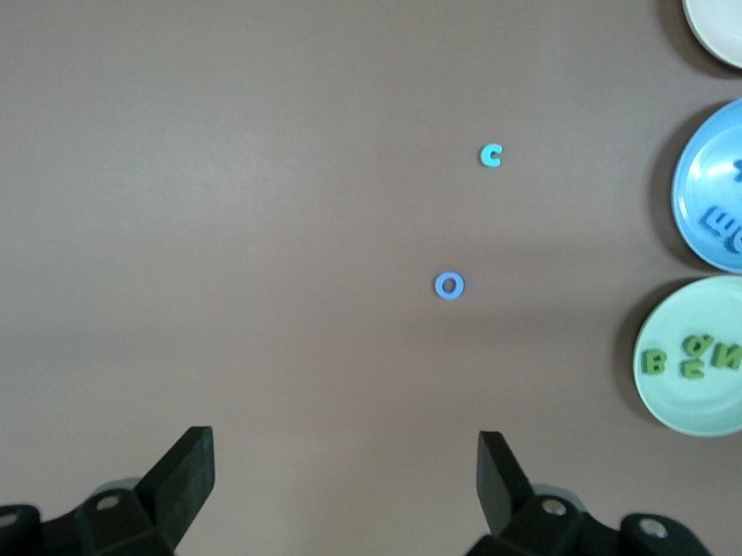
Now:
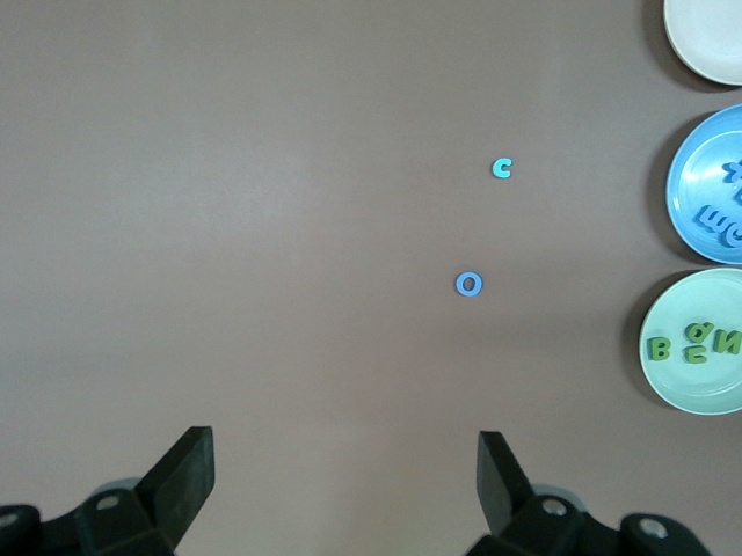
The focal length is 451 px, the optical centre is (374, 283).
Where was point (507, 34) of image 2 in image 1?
[503, 0]
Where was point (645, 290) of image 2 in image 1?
[642, 297]
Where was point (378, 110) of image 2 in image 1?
[352, 83]
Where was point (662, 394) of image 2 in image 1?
[654, 411]
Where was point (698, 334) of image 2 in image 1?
[696, 347]
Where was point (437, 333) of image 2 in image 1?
[412, 338]
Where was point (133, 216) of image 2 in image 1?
[65, 195]
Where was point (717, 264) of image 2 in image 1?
[721, 272]
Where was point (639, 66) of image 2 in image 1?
[650, 45]
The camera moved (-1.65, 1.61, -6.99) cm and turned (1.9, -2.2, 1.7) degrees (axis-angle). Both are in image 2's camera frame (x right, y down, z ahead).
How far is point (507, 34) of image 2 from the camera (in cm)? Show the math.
Match in image 1: (503, 0)
Lens distortion: small
With the camera's turn undone = (503, 0) rotated by (-1.9, 2.2, -1.7) degrees = (511, 13)
Disparity in y = 13 - 34 = -21 px
Pixels from centre = 13 - 283 = -270 px
Depth = (focal length * move down - pixels from centre * move ahead) / disparity = (451 * 1.61 - (-270) * (-6.99)) / (-21) = (726.11 - 1887.3) / (-21) = -1161.19 / (-21) = 55.3 cm
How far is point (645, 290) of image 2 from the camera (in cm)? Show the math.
Match in image 1: (642, 297)
Lens distortion: small
With the camera's turn undone = (642, 297) rotated by (-1.9, 2.2, -1.7) degrees = (667, 304)
Disparity in x = 667 - 645 = 22 px
Pixels from centre = 667 - 374 = 293 px
Depth = (focal length * move right - pixels from centre * move ahead) / disparity = (451 * (-1.65) - 293 * (-6.99)) / 22 = (-744.15 - (-2048.07)) / 22 = 1303.92 / 22 = 59.3 cm
